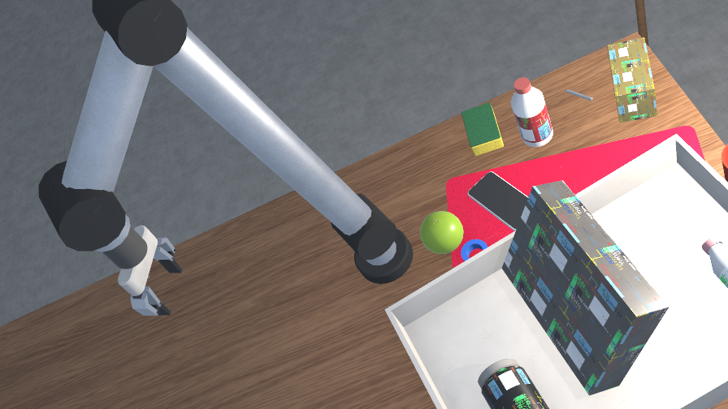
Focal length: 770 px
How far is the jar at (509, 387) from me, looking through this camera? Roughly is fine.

1.2 metres.

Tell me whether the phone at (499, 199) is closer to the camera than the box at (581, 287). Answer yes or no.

No.

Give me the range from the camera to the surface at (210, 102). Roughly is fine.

1.0 metres.

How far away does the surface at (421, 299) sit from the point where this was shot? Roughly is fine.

1.4 metres.

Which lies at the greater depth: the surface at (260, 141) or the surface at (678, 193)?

The surface at (678, 193).

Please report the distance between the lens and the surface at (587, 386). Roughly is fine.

1.2 metres.

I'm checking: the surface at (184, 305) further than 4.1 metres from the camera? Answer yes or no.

No.

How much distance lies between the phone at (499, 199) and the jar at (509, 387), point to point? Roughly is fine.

0.4 metres.

